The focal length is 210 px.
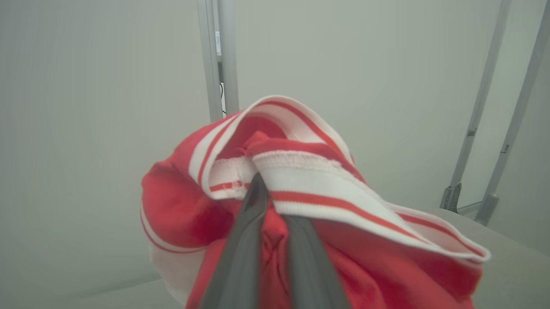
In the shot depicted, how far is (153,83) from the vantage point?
48.4cm

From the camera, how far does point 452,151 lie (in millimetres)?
919

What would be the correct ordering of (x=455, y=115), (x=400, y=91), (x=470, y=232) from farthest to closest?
(x=455, y=115), (x=400, y=91), (x=470, y=232)

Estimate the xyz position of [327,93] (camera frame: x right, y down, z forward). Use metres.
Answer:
(0.158, -0.185, 0.649)

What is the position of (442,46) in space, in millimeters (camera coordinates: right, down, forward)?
(579, -375, 727)

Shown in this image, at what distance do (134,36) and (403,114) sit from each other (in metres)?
0.83

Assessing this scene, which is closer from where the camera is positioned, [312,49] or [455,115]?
[312,49]

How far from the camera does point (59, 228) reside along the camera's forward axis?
496 millimetres

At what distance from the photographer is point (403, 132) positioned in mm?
793

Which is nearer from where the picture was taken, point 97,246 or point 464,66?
point 97,246

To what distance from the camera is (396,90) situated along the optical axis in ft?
2.38

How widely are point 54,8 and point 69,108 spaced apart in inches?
7.47

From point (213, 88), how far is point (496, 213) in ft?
3.89

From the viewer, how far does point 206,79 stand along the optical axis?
524mm

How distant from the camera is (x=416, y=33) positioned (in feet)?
2.23

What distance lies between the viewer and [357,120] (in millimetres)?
714

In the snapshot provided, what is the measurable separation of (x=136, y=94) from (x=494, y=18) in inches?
48.47

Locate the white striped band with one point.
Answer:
(328,188)
